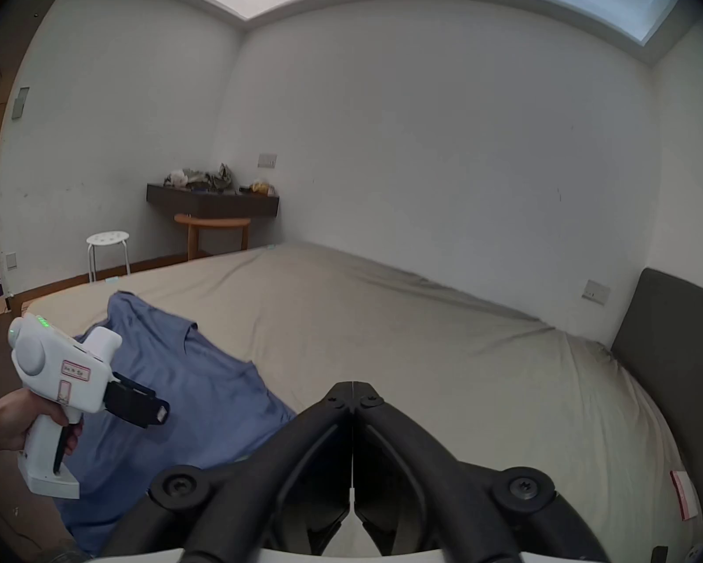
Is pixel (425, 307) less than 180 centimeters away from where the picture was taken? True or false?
true
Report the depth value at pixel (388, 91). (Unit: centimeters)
113.7 centimeters
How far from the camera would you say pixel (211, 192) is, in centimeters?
118.8 centimeters
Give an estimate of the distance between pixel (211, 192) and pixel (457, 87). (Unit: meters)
1.452 meters
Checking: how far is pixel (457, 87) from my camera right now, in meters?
0.976 meters
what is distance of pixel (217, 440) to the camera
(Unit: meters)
0.281 meters
